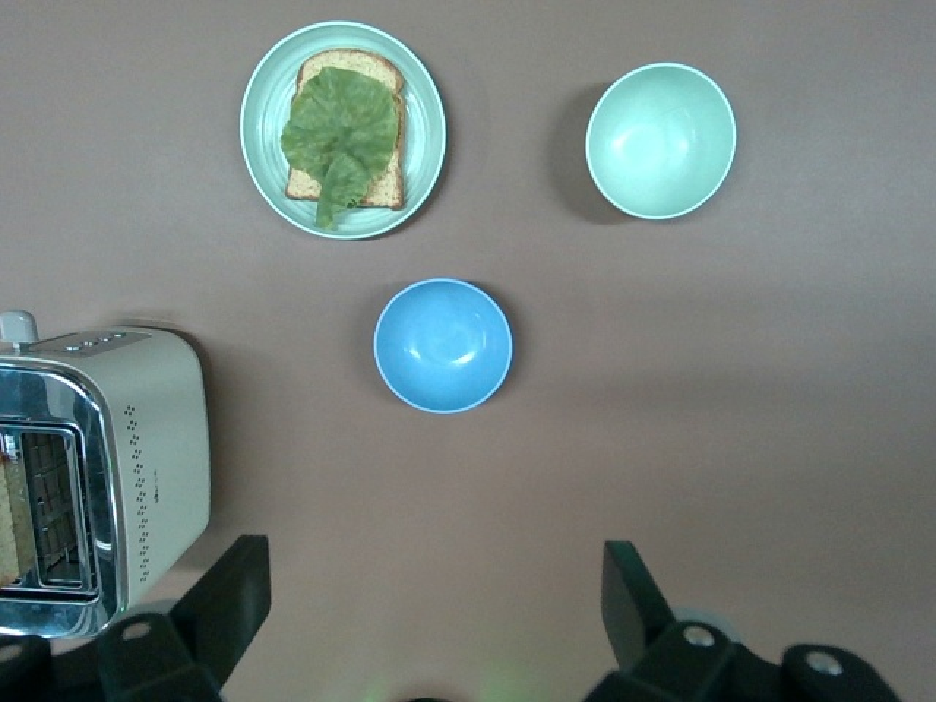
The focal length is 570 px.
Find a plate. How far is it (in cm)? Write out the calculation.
Pixel: (268, 95)
Edge pixels: (240, 130), (445, 130)
Size in pixels = 445 − 240 = 205 px
True size ≈ 19.9 cm
Depth = focal length × true size ÷ size in pixels = 570 × 19.9 ÷ 205 = 55.3 cm
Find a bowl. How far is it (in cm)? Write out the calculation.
Pixel: (661, 135)
Edge pixels: (660, 63), (660, 218)
Size in pixels = 218 − 63 = 155 px
True size ≈ 13.7 cm
Depth = focal length × true size ÷ size in pixels = 570 × 13.7 ÷ 155 = 50.4 cm
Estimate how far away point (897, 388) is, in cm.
60.2
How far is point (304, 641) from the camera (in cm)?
69.1
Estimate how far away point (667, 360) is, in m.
0.60
